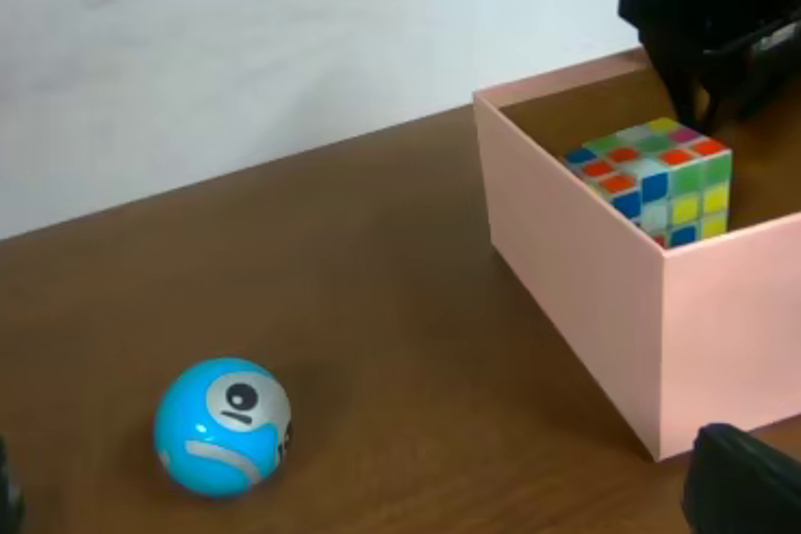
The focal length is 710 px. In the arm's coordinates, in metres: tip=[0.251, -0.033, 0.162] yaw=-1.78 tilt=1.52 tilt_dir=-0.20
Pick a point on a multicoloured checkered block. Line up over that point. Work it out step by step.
Multicoloured checkered block: pixel (656, 168)
Going straight down, the gripper lands: below the image
Offset right in the image ≈ 0.137 m
Offset up in the image ≈ 0.267 m
Image right, in the arm's axes = (cos(yaw), sin(yaw)) = (cos(-1.78), sin(-1.78)) = (-0.208, -0.978)
Image up, in the arm's axes = (-sin(yaw), cos(yaw)) = (0.978, -0.208)
Move = offset right × image right + offset up × image up = 0.137 × (-0.208, -0.978) + 0.267 × (0.978, -0.208) = (0.233, -0.190) m
Goal = tip + move = (0.251, -0.033) + (0.233, -0.190) = (0.484, -0.223) m
Length of the move = √(0.233² + (-0.190)²) = 0.301 m
Already lined up (within 0.02 m)? 0.301 ≥ 0.02, so no
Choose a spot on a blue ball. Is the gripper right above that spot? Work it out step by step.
Blue ball: pixel (222, 411)
Going straight down, the gripper lands: below the image
Offset right in the image ≈ -0.079 m
Offset up in the image ≈ 0.144 m
Image right, in the arm's axes = (cos(yaw), sin(yaw)) = (cos(-1.78), sin(-1.78)) = (-0.208, -0.978)
Image up, in the arm's axes = (-sin(yaw), cos(yaw)) = (0.978, -0.208)
Move = offset right × image right + offset up × image up = -0.079 × (-0.208, -0.978) + 0.144 × (0.978, -0.208) = (0.157, 0.047) m
Goal = tip + move = (0.251, -0.033) + (0.157, 0.047) = (0.408, 0.014) m
Length of the move = √(0.157² + 0.047²) = 0.164 m
Lined up (within 0.02 m)? 0.164 ≥ 0.02, so no
